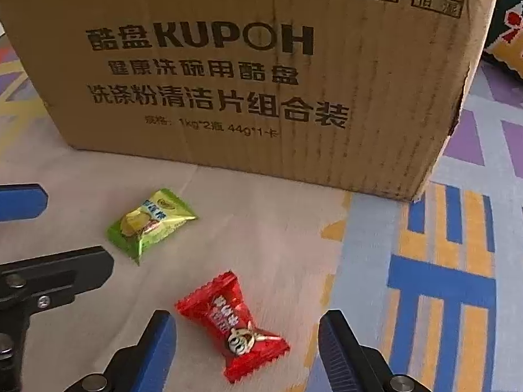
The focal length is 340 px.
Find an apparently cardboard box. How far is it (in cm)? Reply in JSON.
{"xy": [295, 25], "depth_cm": 10.4}
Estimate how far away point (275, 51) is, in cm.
11.6
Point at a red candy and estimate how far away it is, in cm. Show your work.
Pixel: (215, 305)
Opposite edges: (203, 285), (261, 366)
Apparent size = √((261 - 203)² + (366 - 285)²) = 100 px
Physical size ≈ 4.1 cm
Depth = focal length × physical size / apparent size = 340 × 4.1 / 100 = 13.9 cm
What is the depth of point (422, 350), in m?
0.13
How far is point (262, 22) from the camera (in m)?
0.11
